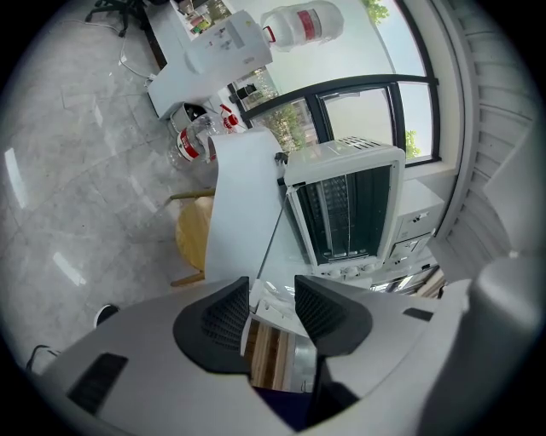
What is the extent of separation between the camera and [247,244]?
0.144 m

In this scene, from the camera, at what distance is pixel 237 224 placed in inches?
5.39

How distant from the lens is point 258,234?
16.5 cm

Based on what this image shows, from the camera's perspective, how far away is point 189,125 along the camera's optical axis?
1.962 ft

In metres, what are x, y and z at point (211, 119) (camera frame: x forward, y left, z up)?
(0.631, 0.369, 0.585)

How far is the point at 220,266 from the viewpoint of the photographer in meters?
0.127

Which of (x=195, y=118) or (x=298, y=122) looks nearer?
(x=195, y=118)

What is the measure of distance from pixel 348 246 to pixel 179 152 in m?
0.999

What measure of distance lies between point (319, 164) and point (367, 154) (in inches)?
3.92

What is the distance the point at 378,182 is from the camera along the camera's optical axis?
0.882 ft

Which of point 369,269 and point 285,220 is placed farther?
point 369,269

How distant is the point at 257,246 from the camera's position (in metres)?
0.157

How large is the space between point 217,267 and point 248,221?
0.063m

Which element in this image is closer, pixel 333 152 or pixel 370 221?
pixel 333 152

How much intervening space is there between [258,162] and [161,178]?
33.20 inches

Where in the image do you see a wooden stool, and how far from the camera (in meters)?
[195, 234], 0.520 meters

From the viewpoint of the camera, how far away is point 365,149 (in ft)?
0.726

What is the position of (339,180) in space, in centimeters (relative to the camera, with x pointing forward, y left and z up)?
(26.7, -15.1, 7.9)
